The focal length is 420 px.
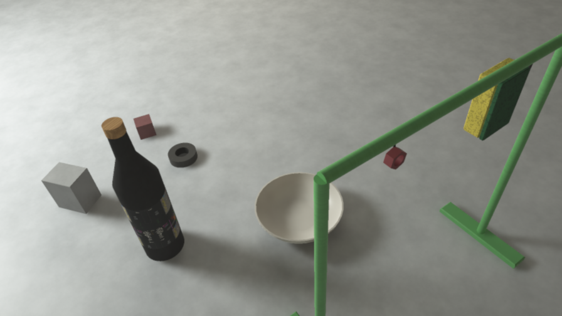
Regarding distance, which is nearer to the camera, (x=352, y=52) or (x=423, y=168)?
(x=423, y=168)

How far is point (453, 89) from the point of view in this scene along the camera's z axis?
1114mm

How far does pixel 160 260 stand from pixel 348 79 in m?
0.703

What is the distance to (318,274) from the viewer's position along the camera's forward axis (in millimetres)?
458

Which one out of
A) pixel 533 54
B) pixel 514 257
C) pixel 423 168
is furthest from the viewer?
pixel 423 168

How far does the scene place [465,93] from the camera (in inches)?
16.72

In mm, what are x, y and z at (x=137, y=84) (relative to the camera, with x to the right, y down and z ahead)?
(-418, -212, 1221)

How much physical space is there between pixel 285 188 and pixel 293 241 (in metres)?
0.150

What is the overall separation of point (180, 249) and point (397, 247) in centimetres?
40.6

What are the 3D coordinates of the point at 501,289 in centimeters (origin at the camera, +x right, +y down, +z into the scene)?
(36.9, 22.1, 70.5)

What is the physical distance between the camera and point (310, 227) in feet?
2.675

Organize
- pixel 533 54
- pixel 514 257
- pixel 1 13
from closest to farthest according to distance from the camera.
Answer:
1. pixel 533 54
2. pixel 514 257
3. pixel 1 13

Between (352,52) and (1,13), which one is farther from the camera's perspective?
(1,13)

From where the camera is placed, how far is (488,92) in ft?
1.597

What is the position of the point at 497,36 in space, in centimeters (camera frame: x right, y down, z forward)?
(66.8, -37.6, 129.7)

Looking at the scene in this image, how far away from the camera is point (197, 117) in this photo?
1.093 metres

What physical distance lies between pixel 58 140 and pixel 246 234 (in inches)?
22.88

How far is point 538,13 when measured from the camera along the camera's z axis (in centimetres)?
138.5

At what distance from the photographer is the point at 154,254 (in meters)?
0.769

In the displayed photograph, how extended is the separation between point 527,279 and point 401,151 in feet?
1.604

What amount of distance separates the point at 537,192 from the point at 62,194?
95.8 cm

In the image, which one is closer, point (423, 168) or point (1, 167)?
point (423, 168)

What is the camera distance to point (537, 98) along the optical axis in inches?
22.25
